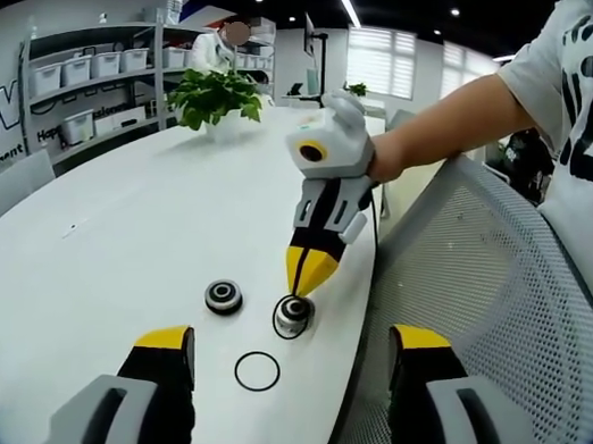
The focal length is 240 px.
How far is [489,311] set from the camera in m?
0.137

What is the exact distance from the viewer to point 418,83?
13.597 feet

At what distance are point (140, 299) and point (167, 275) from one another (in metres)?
0.054

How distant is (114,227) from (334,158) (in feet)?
1.412

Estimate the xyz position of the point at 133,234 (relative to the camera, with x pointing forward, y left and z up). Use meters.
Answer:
(0.361, 0.293, -0.023)

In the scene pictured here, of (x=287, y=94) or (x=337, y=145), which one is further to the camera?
(x=287, y=94)

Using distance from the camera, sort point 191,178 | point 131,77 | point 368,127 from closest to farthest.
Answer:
1. point 191,178
2. point 368,127
3. point 131,77

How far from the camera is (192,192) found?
0.502 m

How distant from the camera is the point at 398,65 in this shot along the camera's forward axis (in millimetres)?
4130

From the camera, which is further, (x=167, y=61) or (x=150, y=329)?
(x=167, y=61)

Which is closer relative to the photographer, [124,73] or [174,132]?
[174,132]

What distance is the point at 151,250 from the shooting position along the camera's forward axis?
0.332 m

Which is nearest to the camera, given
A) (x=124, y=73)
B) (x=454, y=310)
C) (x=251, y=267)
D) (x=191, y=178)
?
(x=454, y=310)

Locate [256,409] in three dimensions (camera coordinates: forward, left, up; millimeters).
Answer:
(163, 37, -166)

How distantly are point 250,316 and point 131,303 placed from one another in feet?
0.528

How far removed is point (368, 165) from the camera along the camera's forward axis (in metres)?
0.242

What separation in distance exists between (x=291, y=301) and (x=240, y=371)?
0.094 metres

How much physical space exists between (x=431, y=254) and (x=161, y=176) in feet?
2.114

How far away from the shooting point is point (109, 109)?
1.925 metres

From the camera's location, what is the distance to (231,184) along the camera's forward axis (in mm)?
540

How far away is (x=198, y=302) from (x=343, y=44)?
19.417 feet

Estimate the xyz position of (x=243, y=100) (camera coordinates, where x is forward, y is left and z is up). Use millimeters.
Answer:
(776, 193, 438)

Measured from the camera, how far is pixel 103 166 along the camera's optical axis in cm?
68.8
